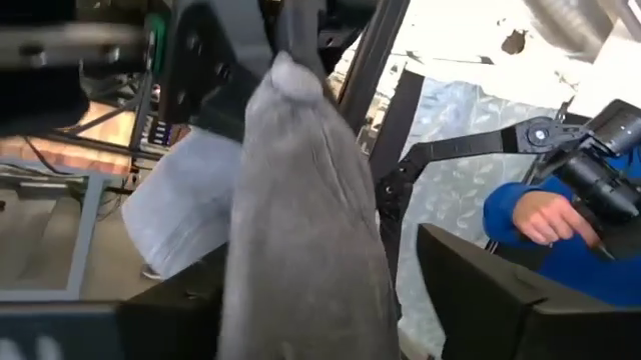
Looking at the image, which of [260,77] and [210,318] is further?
[260,77]

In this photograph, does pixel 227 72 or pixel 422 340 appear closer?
pixel 227 72

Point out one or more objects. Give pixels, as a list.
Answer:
- hat (299, 230)

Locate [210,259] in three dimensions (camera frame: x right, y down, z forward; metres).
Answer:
(-0.027, 0.018, 0.077)

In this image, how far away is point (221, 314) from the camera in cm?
6.6

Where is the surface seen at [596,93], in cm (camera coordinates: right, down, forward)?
(226.4, -73.9, 265.3)

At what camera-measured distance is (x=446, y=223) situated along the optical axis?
2248 mm

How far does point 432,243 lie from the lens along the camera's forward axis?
0.09 metres

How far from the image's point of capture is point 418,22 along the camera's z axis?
13.519 ft

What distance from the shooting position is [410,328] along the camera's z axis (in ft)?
7.64

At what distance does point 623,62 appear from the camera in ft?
8.45

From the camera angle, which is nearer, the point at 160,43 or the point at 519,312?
the point at 519,312

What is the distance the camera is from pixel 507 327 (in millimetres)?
64

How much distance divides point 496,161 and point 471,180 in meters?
0.19

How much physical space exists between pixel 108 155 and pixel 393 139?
5.834ft

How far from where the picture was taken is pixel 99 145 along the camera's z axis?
3.926ft

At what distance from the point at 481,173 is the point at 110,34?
7.460ft

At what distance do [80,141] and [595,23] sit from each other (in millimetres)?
3783
